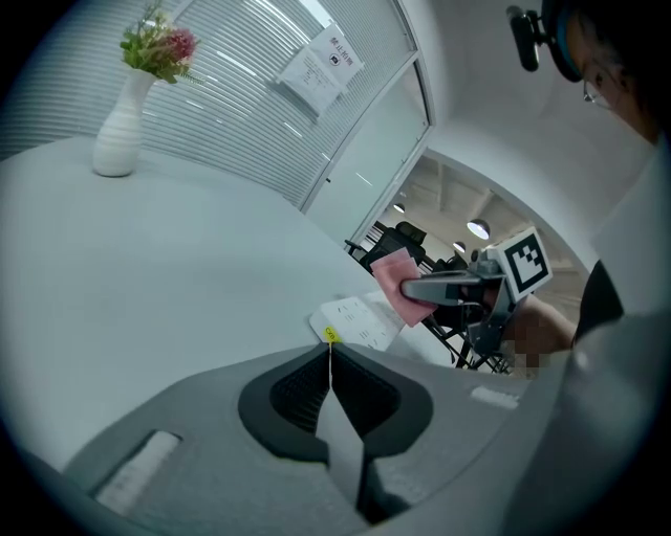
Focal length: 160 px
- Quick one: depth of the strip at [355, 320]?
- 7.5 inches
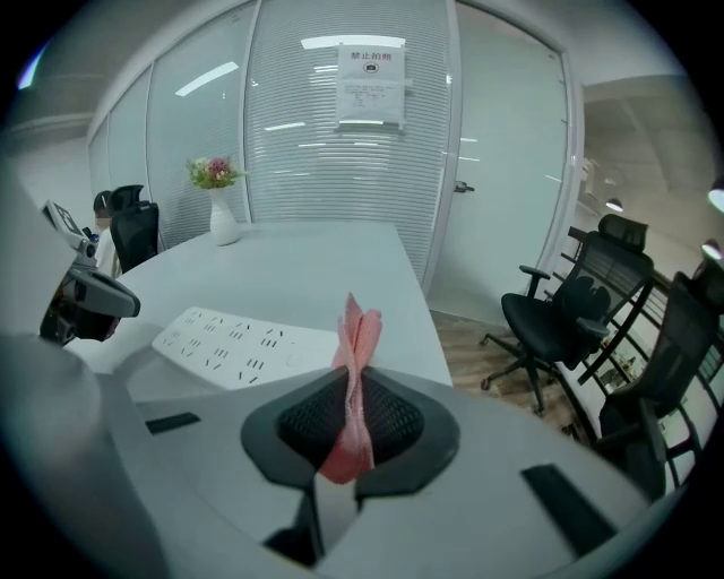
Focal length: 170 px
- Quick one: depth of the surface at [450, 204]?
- 33.5 inches
